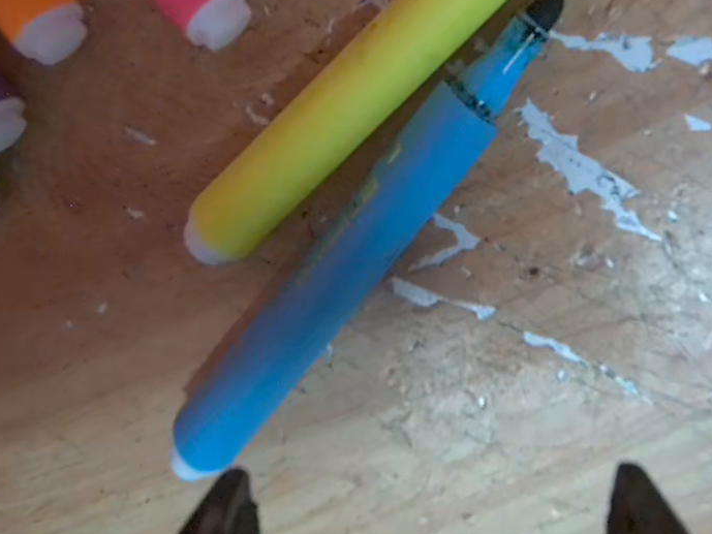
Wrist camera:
which is deeper the point at (650,135) or the point at (402,347)
Answer in a sentence.
Answer:
Ranking the point at (650,135) and the point at (402,347) by depth, the farther comes out as the point at (402,347).
Distance, the point at (94,7) to the point at (208,383)? No need to be exact. Answer in a sentence.
Answer:
The direct distance between the point at (94,7) and the point at (208,383) works out to 8cm.
How far into the scene is the point at (94,7), counting from the camera? No need to be exact. Answer in a sentence.
Answer:
Looking through the camera, the point at (94,7) is about 15cm away.
